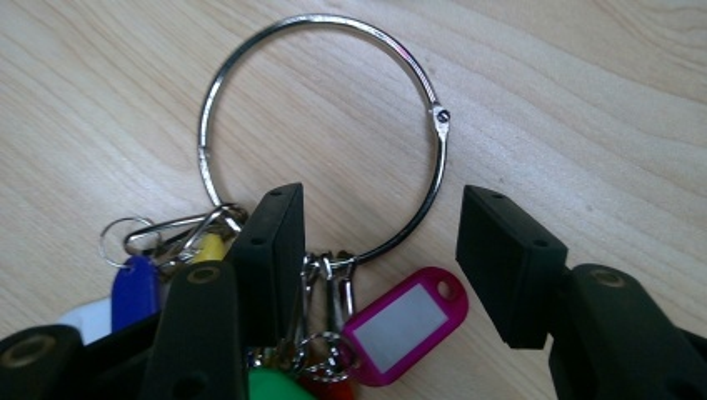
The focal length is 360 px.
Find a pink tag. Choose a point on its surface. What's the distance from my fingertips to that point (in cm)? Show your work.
Where the fingertips would meet: pixel (381, 220), depth ≈ 11.2 cm
Pink tag: pixel (394, 332), depth ≈ 11.0 cm
Forward = object depth − fingertip depth = 11.0 − 11.2 = -0.2 cm
Right of the fingertips ≈ 0.4 cm
Down from the fingertips ≈ 3.4 cm
Straight-line distance = √(forward² + right² + down²) = √((-0.2)² + 0.4² + 3.4²) = 3.4 cm
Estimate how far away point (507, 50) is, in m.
0.129
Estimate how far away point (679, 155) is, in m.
0.129
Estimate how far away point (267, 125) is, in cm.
12.8
